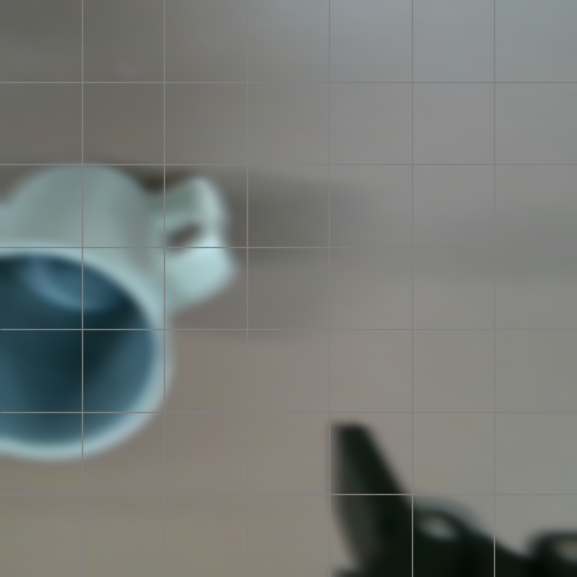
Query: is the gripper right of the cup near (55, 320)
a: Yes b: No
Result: a
